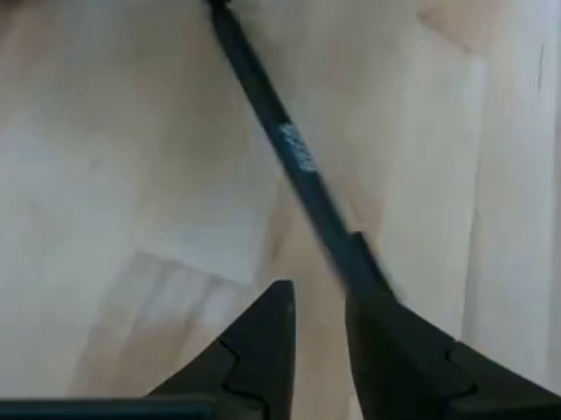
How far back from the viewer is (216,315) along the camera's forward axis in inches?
5.89

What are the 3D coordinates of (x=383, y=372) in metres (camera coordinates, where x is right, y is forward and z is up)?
(0.017, 0.078, -0.027)

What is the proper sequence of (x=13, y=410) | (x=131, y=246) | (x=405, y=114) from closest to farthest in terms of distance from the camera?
(x=13, y=410) < (x=131, y=246) < (x=405, y=114)

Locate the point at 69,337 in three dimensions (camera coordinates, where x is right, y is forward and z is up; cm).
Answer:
(-5.9, 13.2, -3.6)

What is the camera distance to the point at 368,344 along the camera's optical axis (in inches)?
3.35

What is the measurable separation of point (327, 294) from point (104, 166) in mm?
86

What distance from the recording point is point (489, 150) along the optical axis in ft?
0.71

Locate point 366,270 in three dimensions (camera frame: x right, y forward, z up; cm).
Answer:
(3.1, 17.3, -2.2)

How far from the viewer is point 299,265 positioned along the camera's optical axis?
0.17 m

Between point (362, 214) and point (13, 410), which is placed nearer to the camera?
point (13, 410)

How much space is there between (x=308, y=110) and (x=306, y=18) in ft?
0.14

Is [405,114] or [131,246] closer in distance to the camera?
[131,246]

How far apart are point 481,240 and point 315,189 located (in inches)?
3.13

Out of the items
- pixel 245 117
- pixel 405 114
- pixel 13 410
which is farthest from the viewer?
pixel 405 114

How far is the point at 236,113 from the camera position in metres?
0.17

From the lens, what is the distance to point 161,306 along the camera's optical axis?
0.472 ft

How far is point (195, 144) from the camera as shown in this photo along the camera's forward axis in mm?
162

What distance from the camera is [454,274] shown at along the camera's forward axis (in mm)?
190

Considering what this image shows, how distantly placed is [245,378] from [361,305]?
3.5 centimetres

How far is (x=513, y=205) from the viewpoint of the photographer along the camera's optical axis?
21.3 cm

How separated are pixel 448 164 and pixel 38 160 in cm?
15.8

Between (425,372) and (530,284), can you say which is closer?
(425,372)

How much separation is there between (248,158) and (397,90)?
0.08m
